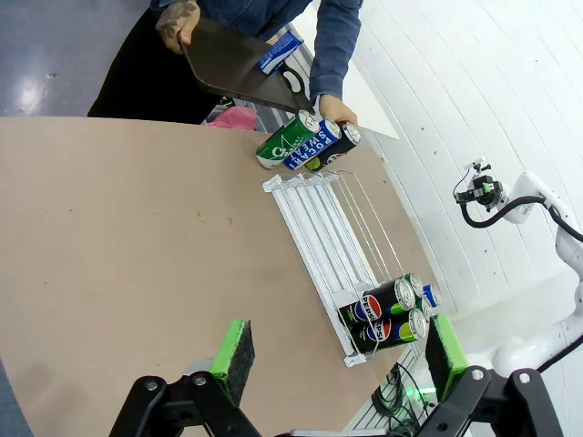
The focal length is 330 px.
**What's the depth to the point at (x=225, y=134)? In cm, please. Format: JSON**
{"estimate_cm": 59.7}

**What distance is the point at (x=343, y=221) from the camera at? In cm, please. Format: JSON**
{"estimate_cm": 76.0}

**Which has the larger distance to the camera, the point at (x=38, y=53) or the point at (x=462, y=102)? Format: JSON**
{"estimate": "point at (x=462, y=102)"}

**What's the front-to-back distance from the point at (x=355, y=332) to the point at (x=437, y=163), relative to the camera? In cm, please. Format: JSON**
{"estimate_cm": 125.9}

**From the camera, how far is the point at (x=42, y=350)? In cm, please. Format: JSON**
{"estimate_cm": 24.6}

